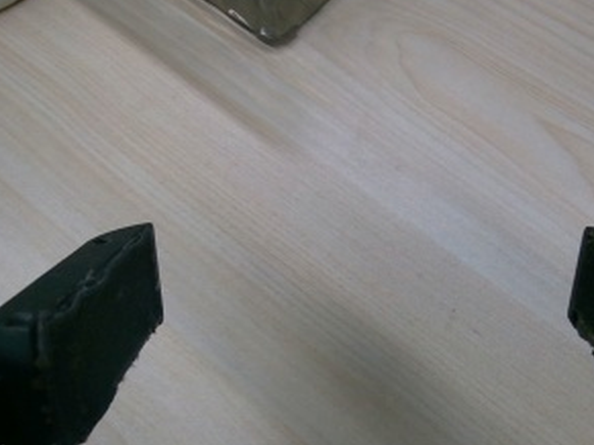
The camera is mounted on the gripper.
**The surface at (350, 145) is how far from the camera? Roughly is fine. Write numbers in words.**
Eighteen centimetres

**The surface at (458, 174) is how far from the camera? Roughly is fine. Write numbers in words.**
Seventeen centimetres

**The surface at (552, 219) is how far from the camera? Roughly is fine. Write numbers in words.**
Sixteen centimetres

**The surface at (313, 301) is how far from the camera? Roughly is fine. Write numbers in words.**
Sixteen centimetres

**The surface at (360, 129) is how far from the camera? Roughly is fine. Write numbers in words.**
Eighteen centimetres

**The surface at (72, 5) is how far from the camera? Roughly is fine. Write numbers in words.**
Twenty centimetres

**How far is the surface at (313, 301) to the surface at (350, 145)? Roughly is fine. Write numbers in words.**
Six centimetres

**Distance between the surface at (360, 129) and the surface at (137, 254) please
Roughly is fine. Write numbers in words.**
Twelve centimetres

